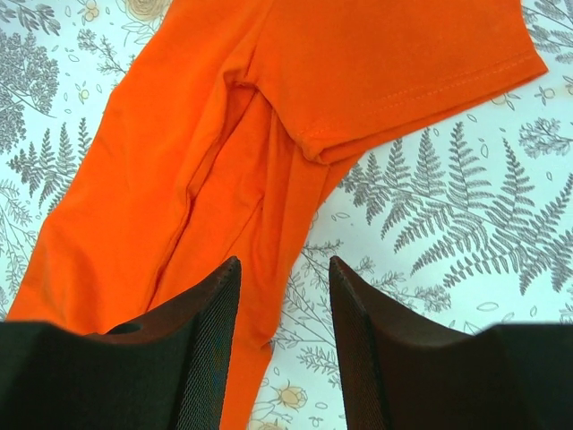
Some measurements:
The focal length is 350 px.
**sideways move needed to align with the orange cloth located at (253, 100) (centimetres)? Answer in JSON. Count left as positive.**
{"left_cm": 2.1}

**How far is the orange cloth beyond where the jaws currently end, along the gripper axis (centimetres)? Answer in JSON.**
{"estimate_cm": 12.9}

